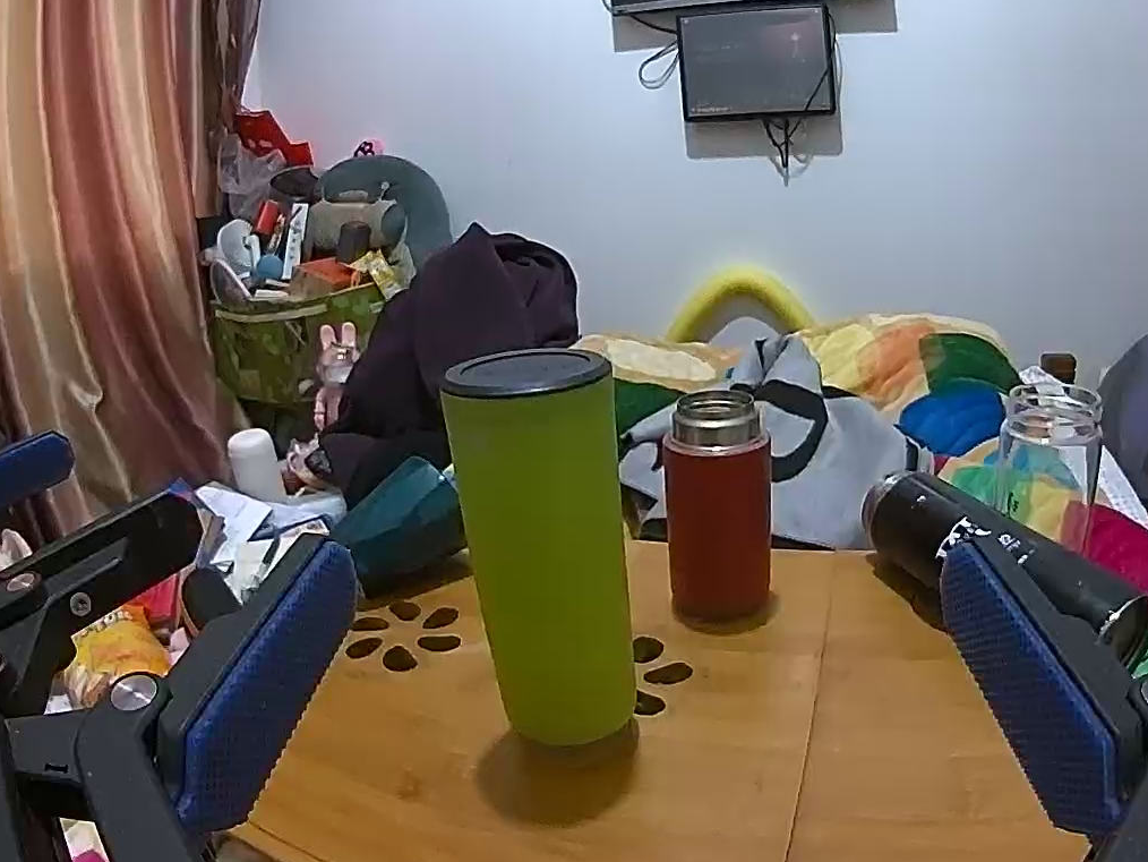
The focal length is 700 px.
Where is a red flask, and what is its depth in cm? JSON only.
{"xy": [718, 509], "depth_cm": 37.3}
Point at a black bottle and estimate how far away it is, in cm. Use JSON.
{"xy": [924, 525], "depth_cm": 37.7}
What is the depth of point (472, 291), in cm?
116.3
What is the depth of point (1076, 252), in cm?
163.2
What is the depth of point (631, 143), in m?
1.898
